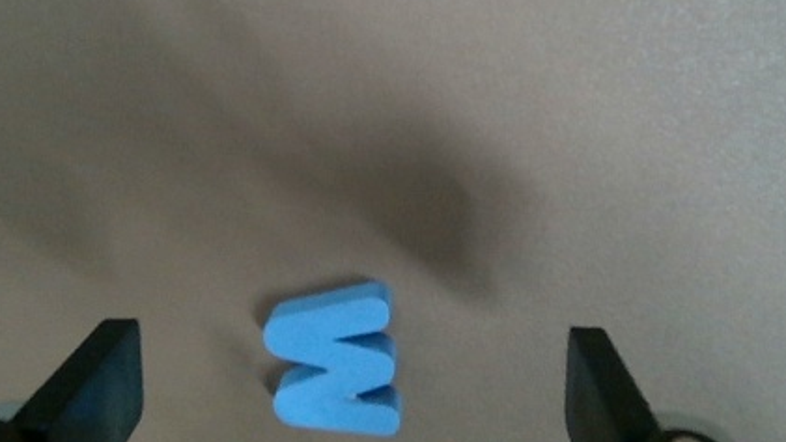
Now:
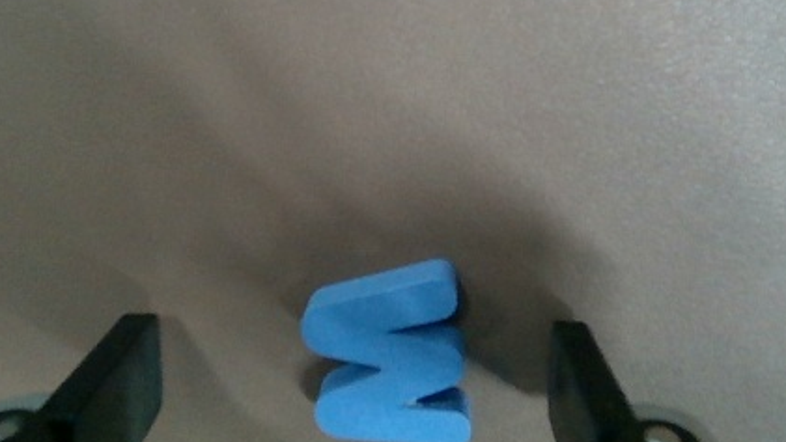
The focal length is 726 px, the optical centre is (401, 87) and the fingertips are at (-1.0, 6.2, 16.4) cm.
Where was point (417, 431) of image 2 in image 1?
[357, 421]
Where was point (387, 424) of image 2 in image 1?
[332, 415]
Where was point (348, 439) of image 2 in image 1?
[300, 426]
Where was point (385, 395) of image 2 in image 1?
[331, 391]
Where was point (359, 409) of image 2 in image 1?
[310, 402]
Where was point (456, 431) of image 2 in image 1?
[389, 422]
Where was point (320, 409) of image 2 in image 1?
[277, 401]
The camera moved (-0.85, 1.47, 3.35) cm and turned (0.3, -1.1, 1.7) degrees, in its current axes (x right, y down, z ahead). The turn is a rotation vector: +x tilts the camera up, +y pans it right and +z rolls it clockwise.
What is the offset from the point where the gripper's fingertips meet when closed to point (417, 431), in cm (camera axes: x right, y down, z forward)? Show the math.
Match in image 1: (357, 421)
Lens distortion: small
With the camera's turn undone = (357, 421) rotated by (-0.3, 1.1, -1.7) degrees = (381, 426)
Shift in x = 381 - 417 = -36 px
Pixels from centre = 381 - 401 = -20 px
Depth = (focal length * move right - pixels from centre * move ahead) / shift = (726 * (-0.85) - (-20) * 3.35) / (-36) = (-617.1 - (-67)) / (-36) = -550.1 / (-36) = 15.3 cm
Right of the camera = (x - centre x) * depth / focal length = (417 - 401) * 15.3 / 726 = 0.3 cm
Down from the camera = (y - centre y) * depth / focal length = (431 - 87) * 15.3 / 726 = 7.2 cm
From the fingertips = (right, down, depth) - fingertips = (0.3, 7.2, 15.3) - (-1.0, 6.2, 16.4) = (1.3, 1.0, -1.1) cm
Between the fingers? maybe
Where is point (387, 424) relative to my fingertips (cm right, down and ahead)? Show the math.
Match in image 1: (332, 415)
Lens distortion: small
With the camera's turn undone = (332, 415) rotated by (-0.3, 1.1, -1.7) degrees = (356, 421)
Shift in x = 356 - 387 = -31 px
Pixels from centre = 356 - 401 = -45 px
Depth = (focal length * move right - pixels from centre * move ahead) / shift = (726 * (-0.85) - (-45) * 3.35) / (-31) = (-617.1 - (-150.75)) / (-31) = -466.35 / (-31) = 15.0 cm
Right of the camera = (x - centre x) * depth / focal length = (387 - 401) * 15.0 / 726 = -0.3 cm
Down from the camera = (y - centre y) * depth / focal length = (424 - 87) * 15.0 / 726 = 7.0 cm
From the fingertips = (right, down, depth) - fingertips = (-0.3, 7.0, 15.0) - (-1.0, 6.2, 16.4) = (0.7, 0.8, -1.4) cm
Between the fingers? yes
